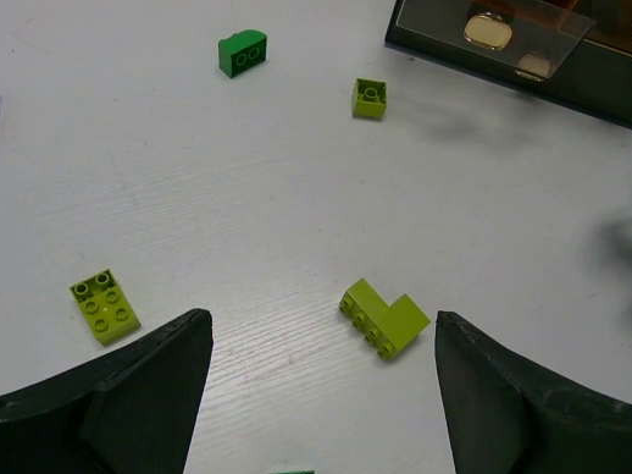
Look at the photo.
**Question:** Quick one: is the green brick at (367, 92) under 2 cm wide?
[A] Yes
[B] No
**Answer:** B

